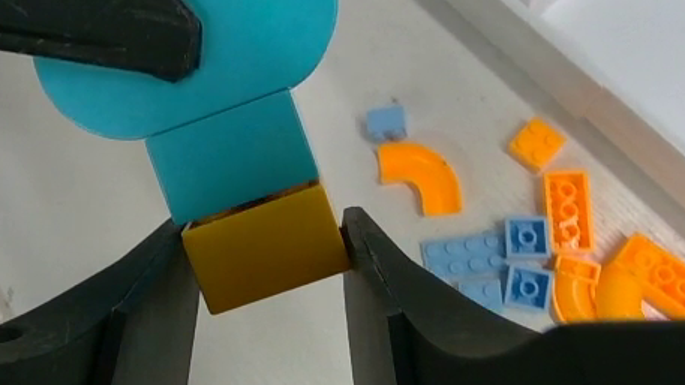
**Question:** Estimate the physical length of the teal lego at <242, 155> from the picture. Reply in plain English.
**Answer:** It measures roughly 3.1 cm.

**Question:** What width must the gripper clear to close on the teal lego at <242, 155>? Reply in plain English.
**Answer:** 1.9 cm wide.

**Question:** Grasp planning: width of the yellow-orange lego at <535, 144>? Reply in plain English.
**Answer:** I'd estimate 1.6 cm.

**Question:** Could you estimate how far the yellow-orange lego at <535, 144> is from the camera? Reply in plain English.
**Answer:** Depth: 23.8 cm.

